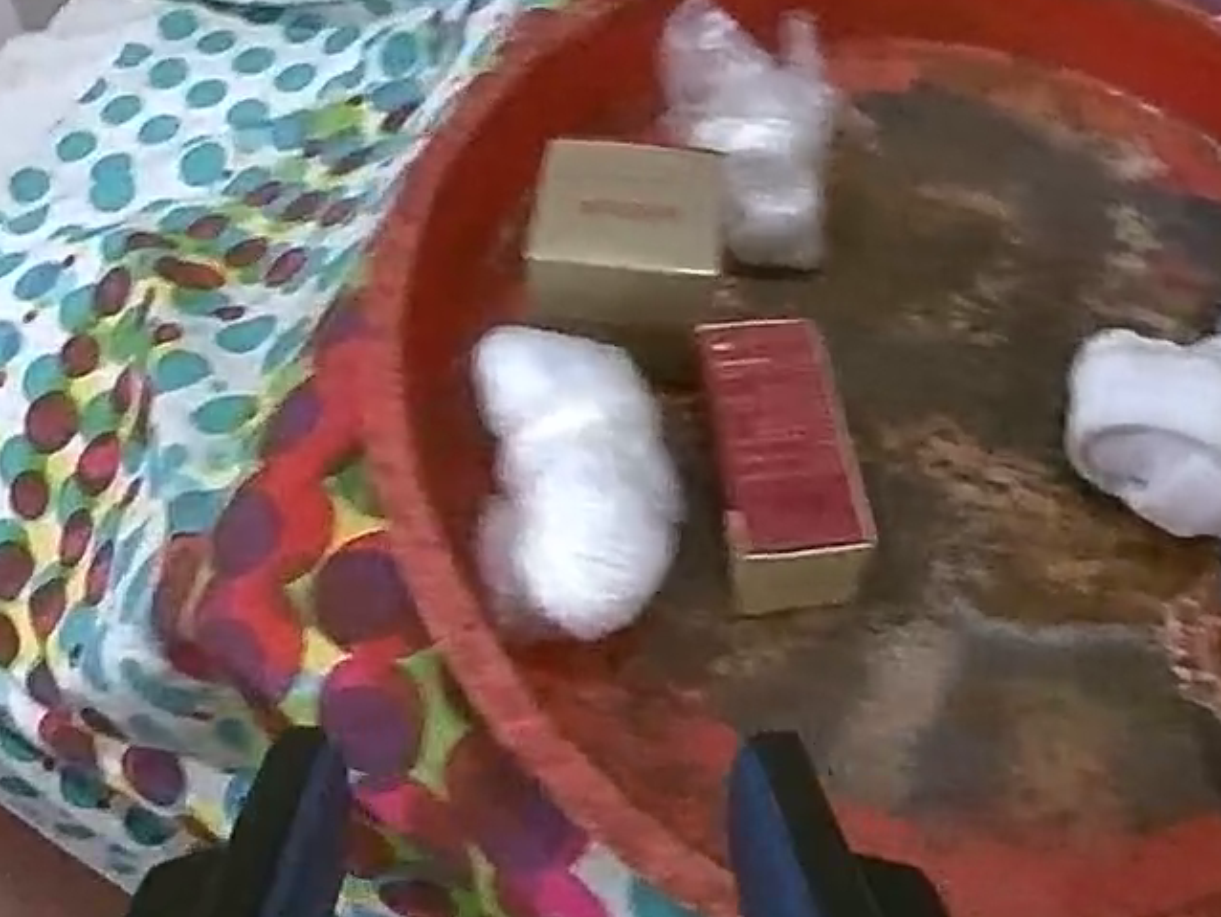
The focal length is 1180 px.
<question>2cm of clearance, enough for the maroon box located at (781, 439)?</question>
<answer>Nope.</answer>
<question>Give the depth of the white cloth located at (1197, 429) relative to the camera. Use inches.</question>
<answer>9.3in.</answer>
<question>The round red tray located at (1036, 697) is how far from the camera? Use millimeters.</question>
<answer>251mm.</answer>
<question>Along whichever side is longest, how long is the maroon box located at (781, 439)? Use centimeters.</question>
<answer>6.8cm.</answer>
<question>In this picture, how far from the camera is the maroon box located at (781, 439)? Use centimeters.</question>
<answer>25.9cm.</answer>
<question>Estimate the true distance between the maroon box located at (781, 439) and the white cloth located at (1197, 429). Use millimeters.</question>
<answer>98mm.</answer>
